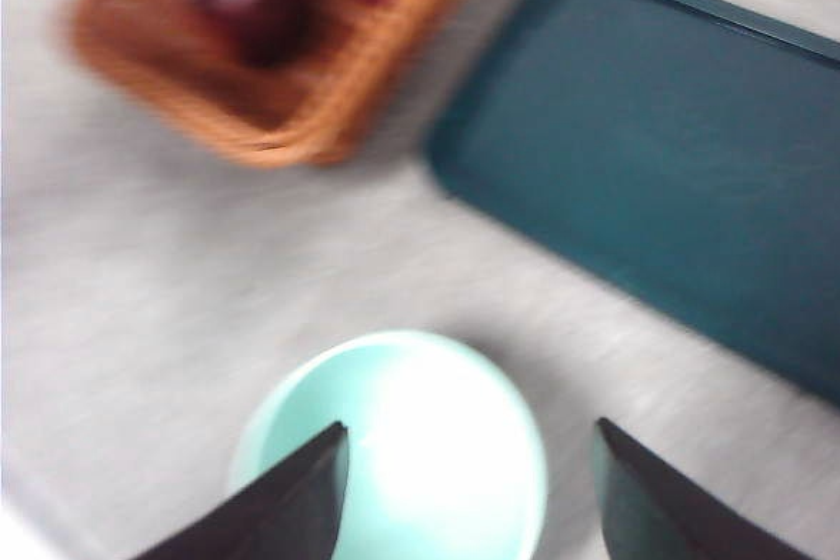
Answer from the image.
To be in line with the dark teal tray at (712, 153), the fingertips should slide 11.7 centimeters to the right.
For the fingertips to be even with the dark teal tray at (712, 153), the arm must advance 20.8 centimeters.
